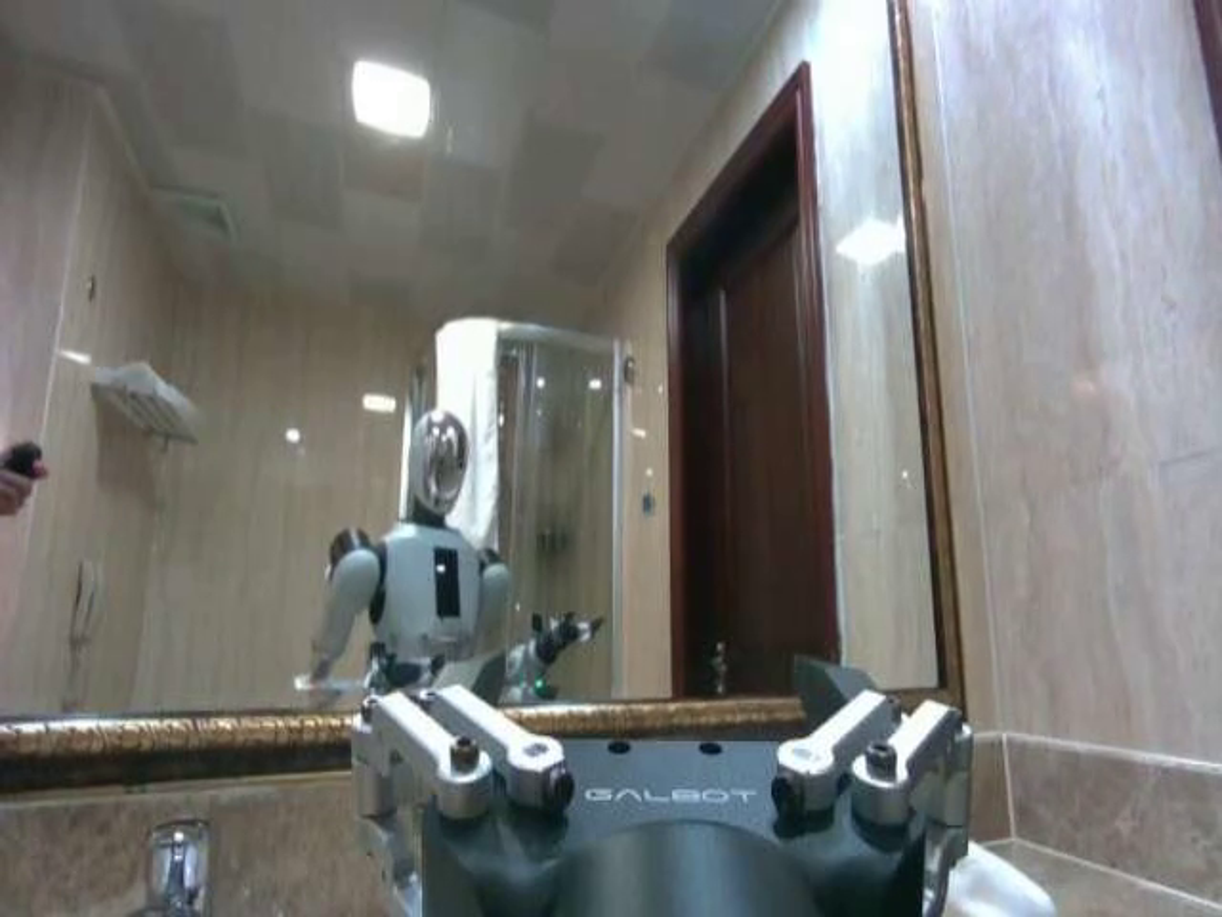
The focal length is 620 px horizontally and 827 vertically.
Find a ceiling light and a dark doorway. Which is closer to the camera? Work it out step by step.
Ceiling light: pixel (394, 98), depth ≈ 86.0 cm
Dark doorway: pixel (753, 440), depth ≈ 166.3 cm
Compare the depths: 86.0 < 166.3
Closer: ceiling light
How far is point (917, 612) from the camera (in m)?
1.087
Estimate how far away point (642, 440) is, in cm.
218.3
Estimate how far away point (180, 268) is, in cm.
84.8
